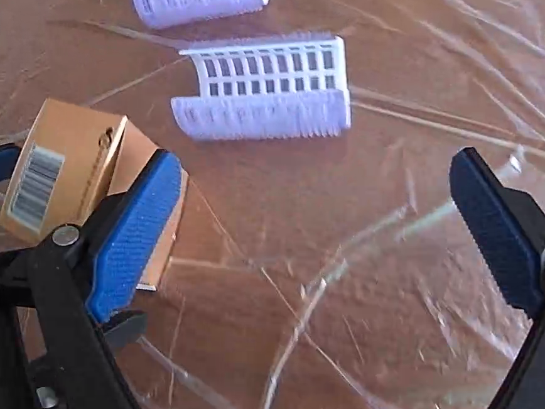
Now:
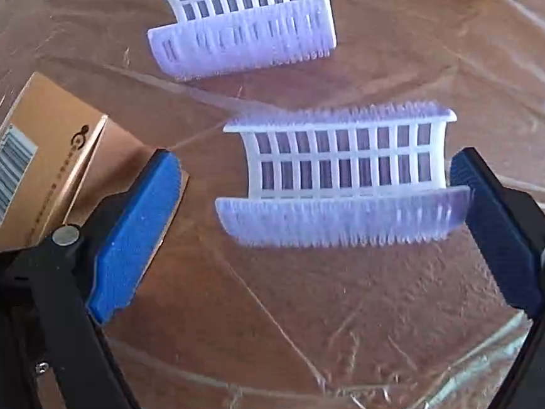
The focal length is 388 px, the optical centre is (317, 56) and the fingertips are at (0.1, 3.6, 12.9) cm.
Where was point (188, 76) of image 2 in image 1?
[159, 25]
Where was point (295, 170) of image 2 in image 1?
[233, 87]
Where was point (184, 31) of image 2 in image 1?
out of view
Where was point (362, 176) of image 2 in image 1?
[283, 91]
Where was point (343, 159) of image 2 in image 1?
[268, 79]
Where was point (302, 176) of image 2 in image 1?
[239, 91]
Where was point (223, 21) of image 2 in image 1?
out of view
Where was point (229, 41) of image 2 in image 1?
out of view
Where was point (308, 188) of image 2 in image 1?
[243, 95]
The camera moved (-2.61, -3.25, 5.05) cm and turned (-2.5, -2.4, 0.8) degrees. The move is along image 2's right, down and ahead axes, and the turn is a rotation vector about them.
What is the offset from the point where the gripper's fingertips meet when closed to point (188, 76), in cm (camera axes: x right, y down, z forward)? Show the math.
In image 1: (159, 25)
Lens distortion: small
Without the rotation = (159, 25) rotated by (2.5, 2.4, -0.8) degrees = (176, 11)
Parallax in y = 11 − 76 = -65 px
Pixels from centre = 11 − 56 = -45 px
Depth = (focal length × move down − pixels from centre × move ahead) ÷ parallax = (388 × (-3.25) − (-45) × 5.05) ÷ (-65) = (-1261 − (-227.25)) ÷ (-65) = -1033.75 ÷ (-65) = 15.9 cm
Right of the camera ≈ -5.5 cm
Down from the camera ≈ 0.9 cm
From the fingertips = (right, down, depth) − fingertips = (-5.5, 0.9, 15.9) − (0.1, 3.6, 12.9) = (-5.6, -2.7, 3.0) cm
Would closing now pinch that exact spot? no
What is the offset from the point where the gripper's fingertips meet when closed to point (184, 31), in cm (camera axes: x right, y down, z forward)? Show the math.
In image 1: out of view, so can't triangulate
Depth ≈ 13.6 cm
Right of the camera ≈ -4.9 cm
Down from the camera ≈ -0.9 cm
From the fingertips = (right, down, depth) − fingertips = (-4.9, -0.9, 13.6) − (0.1, 3.6, 12.9) = (-5.0, -4.5, 0.7) cm
Would closing now pinch that exact spot? no
